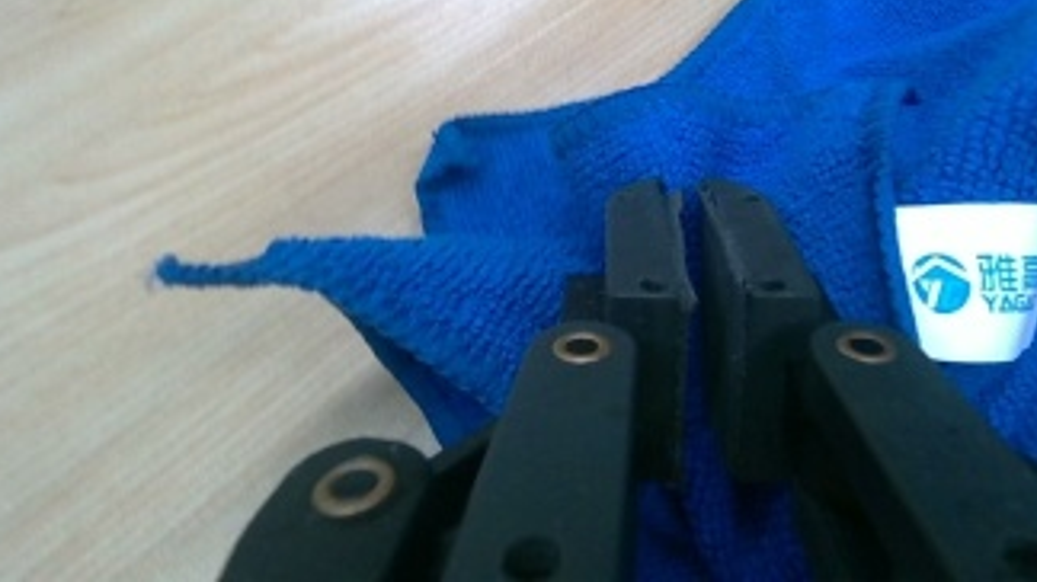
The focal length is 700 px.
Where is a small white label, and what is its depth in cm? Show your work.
Position in the image: (977, 247)
Edges: (982, 206), (982, 359)
Span in pixels = 359 - 206 = 153 px
Real span ≈ 2.4 cm
Depth = focal length * real span / span in pixels = 700 * 2.4 / 153 = 11.0 cm
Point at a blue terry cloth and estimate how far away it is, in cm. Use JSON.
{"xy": [881, 75], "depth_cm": 15.8}
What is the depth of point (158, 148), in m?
0.158
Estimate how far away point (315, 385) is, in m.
0.129
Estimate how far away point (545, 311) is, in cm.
9.9
